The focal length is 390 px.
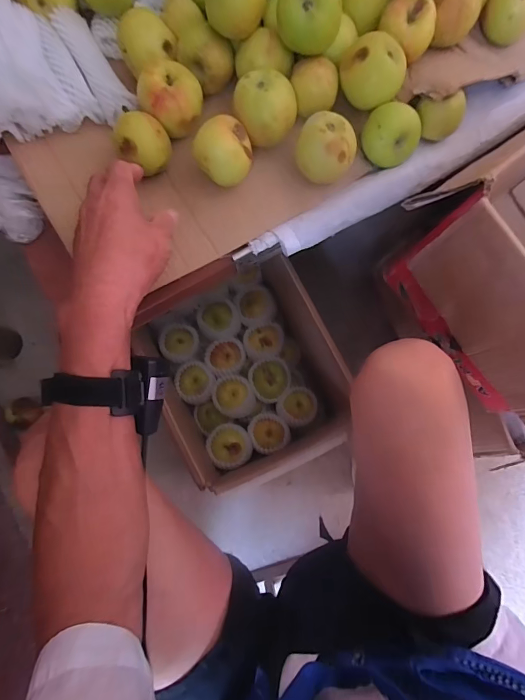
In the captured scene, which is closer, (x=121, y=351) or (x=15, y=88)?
(x=121, y=351)

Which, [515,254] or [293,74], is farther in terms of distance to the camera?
[293,74]

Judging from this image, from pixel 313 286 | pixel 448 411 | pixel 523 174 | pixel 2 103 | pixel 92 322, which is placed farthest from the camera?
pixel 313 286

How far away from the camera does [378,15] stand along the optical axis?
18.44 inches

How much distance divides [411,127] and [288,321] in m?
0.408

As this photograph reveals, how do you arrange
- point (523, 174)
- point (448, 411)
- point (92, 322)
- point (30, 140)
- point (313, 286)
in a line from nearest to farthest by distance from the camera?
point (92, 322) → point (448, 411) → point (30, 140) → point (523, 174) → point (313, 286)

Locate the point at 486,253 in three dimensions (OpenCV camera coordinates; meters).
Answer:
(0.209, -0.088, 0.367)

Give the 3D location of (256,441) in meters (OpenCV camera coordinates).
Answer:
(-0.009, 0.169, 0.710)

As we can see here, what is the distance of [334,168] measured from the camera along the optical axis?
0.433m

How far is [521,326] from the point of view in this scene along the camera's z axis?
377mm

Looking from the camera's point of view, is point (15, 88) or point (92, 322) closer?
point (92, 322)

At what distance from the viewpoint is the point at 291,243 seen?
445 millimetres

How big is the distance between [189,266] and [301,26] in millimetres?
260

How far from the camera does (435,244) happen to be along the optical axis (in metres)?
0.405

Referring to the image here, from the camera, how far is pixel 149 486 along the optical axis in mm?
383

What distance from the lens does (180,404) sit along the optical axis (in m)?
0.723

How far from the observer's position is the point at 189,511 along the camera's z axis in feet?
2.454

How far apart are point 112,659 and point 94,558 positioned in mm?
67

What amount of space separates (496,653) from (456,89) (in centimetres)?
59.6

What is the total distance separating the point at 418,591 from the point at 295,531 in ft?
1.568

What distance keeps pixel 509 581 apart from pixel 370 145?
2.776ft

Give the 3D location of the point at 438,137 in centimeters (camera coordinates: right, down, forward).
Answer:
(20.5, -24.3, 46.6)

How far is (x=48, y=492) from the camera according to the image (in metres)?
0.283
